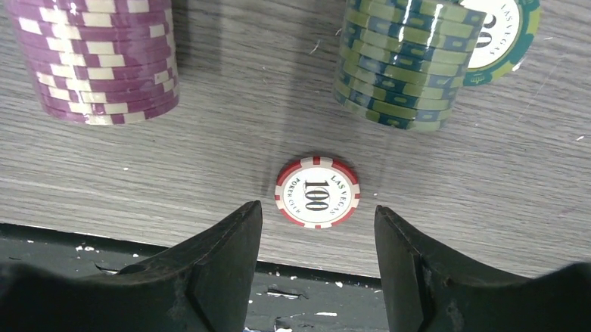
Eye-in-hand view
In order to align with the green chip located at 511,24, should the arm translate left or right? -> right
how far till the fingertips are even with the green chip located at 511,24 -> 3 cm
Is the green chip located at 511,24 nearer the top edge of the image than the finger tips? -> yes
